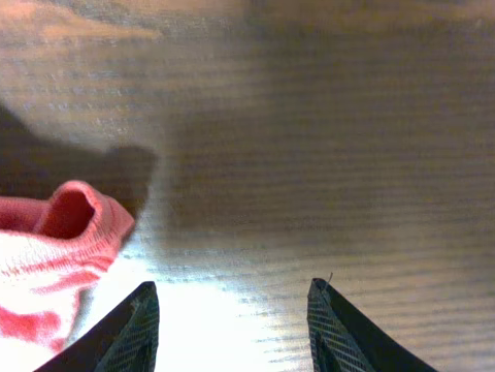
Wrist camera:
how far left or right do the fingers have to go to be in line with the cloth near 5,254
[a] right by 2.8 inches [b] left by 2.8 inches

b

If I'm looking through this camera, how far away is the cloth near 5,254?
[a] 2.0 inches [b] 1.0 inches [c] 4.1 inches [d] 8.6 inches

c

